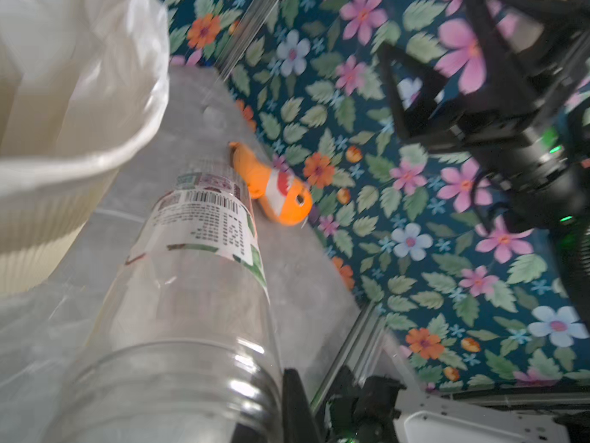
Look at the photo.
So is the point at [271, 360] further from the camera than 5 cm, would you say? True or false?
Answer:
True
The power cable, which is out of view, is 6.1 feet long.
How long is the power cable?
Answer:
The power cable is 6.1 feet long.
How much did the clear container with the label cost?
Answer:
I can't tell from the photo what the clear container cost.
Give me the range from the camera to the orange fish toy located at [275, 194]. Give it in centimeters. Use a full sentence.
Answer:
The camera is separated from the orange fish toy located at [275, 194] by 60.7 cm.
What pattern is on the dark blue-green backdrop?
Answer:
Flowers and leaves
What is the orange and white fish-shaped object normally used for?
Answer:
Playing with
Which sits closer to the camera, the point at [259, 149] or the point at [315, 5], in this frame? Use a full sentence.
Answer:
In this photo, of the point at [259, 149] and the point at [315, 5], the one closer to the camera is the point at [315, 5].
